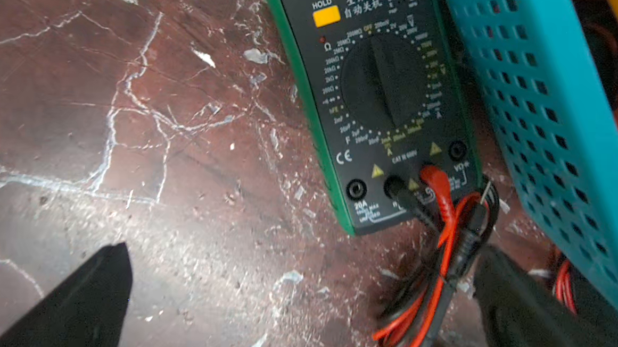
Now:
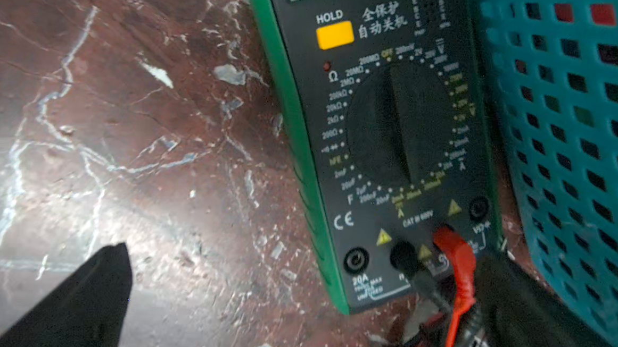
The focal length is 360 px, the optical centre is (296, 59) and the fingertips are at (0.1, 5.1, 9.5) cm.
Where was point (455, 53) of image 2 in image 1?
[424, 26]
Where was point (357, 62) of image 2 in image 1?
[345, 35]
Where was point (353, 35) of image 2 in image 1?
[340, 15]
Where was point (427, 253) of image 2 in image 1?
[415, 185]
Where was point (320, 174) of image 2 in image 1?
[323, 120]
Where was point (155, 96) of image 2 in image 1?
[203, 74]
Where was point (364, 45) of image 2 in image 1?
[349, 23]
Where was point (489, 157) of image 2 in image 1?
[464, 109]
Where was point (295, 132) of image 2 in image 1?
[302, 91]
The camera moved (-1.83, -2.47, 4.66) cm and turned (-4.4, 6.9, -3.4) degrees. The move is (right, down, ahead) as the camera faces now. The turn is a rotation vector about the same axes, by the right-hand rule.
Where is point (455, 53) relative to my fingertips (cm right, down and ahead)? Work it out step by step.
Match in image 1: (424, 26)
Lens distortion: small
Corrected for the turn = (424, 26) rotated by (4.4, -6.9, 3.4) degrees = (380, 6)
Disparity in x = 380 - 455 = -75 px
Pixels from centre = 380 - 296 = 84 px
Depth = (focal length * move right - pixels from centre * move ahead) / disparity = (360 * (-1.83) - 84 * 4.66) / (-75) = (-658.8 - 391.44) / (-75) = -1050.24 / (-75) = 14.0 cm
Right of the camera = (x - centre x) * depth / focal length = (455 - 296) * 14.0 / 360 = 6.2 cm
Down from the camera = (y - centre y) * depth / focal length = (53 - 59) * 14.0 / 360 = -0.2 cm
Offset = (right, down, depth) - fingertips = (6.2, -0.2, 14.0) - (0.1, 5.1, 9.5) = (6.1, -5.3, 4.5) cm
Between the fingers? no
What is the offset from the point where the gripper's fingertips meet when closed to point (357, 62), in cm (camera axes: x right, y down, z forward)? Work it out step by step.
Match in image 1: (345, 35)
Lens distortion: small
Corrected for the turn = (345, 35) rotated by (4.4, -6.9, 3.4) degrees = (304, 9)
Disparity in x = 304 - 357 = -53 px
Pixels from centre = 304 - 296 = 8 px
Depth = (focal length * move right - pixels from centre * move ahead) / disparity = (360 * (-1.83) - 8 * 4.66) / (-53) = (-658.8 - 37.28) / (-53) = -696.08 / (-53) = 13.1 cm
Right of the camera = (x - centre x) * depth / focal length = (357 - 296) * 13.1 / 360 = 2.2 cm
Down from the camera = (y - centre y) * depth / focal length = (62 - 59) * 13.1 / 360 = 0.1 cm
Offset = (right, down, depth) - fingertips = (2.2, 0.1, 13.1) - (0.1, 5.1, 9.5) = (2.1, -5.0, 3.6) cm
Between the fingers? no
